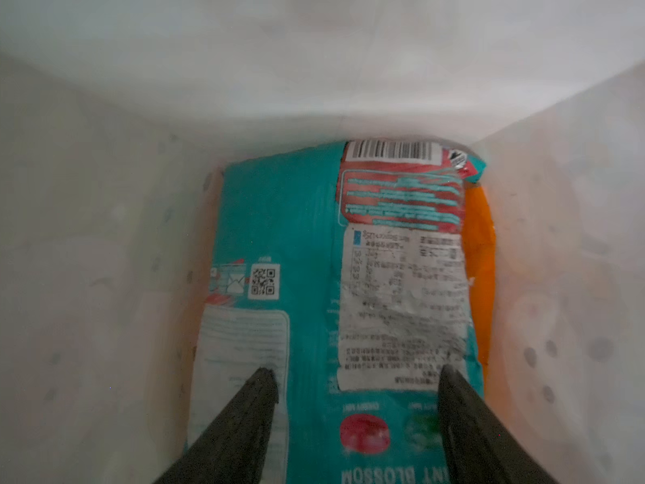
In the end effector frame, the vertical misalignment between the approach axis and the teal packet is 0.9 inches up.
The remaining forward travel before the fingers are even with the teal packet is 0.5 inches.
